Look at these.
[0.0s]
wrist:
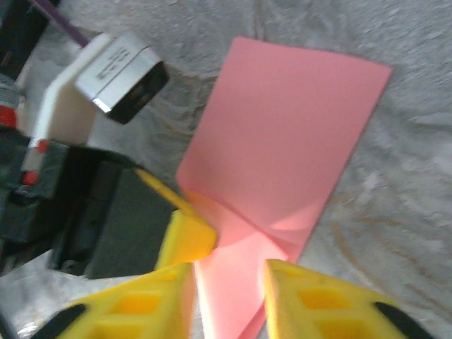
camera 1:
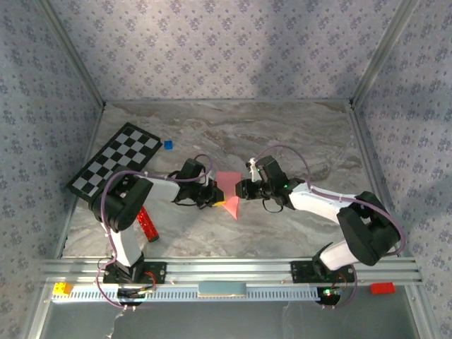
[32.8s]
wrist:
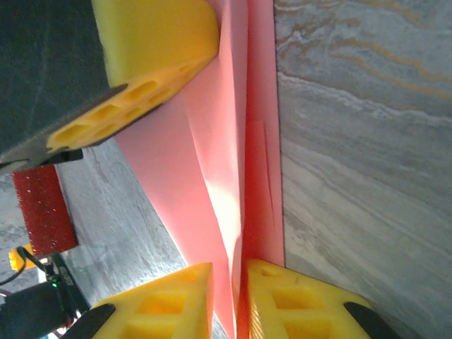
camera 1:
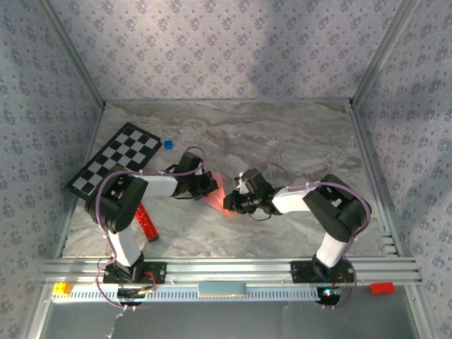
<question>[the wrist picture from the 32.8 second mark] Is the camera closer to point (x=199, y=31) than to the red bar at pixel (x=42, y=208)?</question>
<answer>Yes.</answer>
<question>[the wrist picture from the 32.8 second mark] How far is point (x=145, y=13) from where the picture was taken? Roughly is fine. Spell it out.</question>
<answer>Seven centimetres.</answer>
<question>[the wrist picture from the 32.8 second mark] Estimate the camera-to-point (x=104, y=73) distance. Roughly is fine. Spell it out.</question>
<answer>Seven centimetres.</answer>
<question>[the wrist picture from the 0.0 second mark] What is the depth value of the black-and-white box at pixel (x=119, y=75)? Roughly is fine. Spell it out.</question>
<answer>Fourteen centimetres.</answer>
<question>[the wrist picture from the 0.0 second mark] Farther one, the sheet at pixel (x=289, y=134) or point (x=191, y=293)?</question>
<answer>The sheet at pixel (x=289, y=134).</answer>
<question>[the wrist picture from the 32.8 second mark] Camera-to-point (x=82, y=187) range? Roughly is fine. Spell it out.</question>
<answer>Twenty-four centimetres.</answer>
